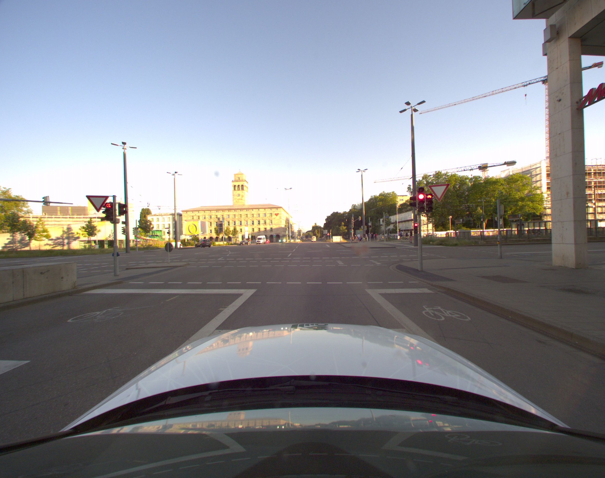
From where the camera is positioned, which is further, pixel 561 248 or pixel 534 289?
pixel 561 248

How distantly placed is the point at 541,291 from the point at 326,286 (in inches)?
221

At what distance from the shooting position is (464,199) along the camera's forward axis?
70425 mm

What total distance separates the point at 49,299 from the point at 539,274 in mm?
15070

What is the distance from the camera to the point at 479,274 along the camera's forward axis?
856 cm

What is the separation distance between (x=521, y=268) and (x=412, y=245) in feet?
54.8

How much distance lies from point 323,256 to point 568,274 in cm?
1246

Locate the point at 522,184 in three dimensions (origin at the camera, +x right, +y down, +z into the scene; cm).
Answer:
(6203, -1510, 6515)

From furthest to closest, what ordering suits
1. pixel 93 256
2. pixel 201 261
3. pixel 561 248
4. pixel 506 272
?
pixel 93 256
pixel 201 261
pixel 561 248
pixel 506 272

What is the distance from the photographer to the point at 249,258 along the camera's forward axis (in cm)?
1698

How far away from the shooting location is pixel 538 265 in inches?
389

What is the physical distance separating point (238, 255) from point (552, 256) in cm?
1974

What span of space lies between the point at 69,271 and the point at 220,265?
661 cm

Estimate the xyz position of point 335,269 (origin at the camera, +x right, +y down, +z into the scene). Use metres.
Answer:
(1.38, 1.51, 10.89)

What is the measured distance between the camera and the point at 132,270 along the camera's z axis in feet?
40.4

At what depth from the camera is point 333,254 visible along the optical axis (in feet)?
61.1

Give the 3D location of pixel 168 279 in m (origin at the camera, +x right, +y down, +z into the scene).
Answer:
(-5.40, 1.59, 8.84)

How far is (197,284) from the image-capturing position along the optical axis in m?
7.75

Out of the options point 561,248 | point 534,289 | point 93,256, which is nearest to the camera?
point 534,289

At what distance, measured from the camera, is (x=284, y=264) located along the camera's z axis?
12.7 metres

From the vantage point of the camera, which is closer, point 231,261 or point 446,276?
point 446,276

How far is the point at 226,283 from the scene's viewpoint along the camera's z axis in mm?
7817

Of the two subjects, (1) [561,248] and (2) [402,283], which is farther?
(1) [561,248]
